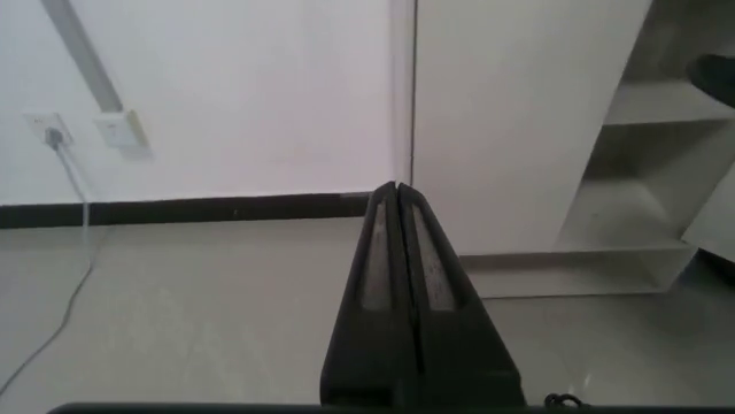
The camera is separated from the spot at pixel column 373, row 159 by 87.2 cm.
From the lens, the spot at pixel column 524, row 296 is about 77.7 cm away.
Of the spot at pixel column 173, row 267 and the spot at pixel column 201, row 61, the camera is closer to the spot at pixel column 201, row 61.
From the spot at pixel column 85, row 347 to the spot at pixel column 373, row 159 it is 71.7 cm.
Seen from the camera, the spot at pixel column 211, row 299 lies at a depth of 81.1 cm.
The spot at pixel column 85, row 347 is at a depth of 74.3 cm.
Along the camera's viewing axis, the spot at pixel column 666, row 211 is 73.2 cm out.
